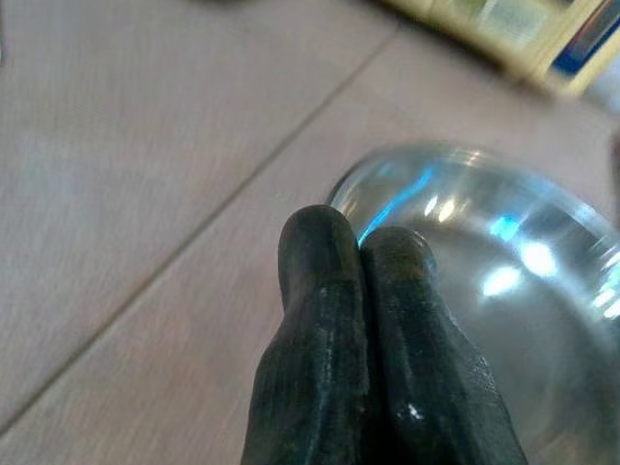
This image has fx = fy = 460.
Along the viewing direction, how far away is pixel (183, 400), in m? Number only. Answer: 0.131
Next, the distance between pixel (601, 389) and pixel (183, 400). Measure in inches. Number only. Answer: 6.4
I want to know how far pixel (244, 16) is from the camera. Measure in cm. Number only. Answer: 25.5
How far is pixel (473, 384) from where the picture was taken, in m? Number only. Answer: 0.058
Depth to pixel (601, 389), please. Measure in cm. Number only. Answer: 17.8
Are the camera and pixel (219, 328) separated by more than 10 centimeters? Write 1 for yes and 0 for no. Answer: 1
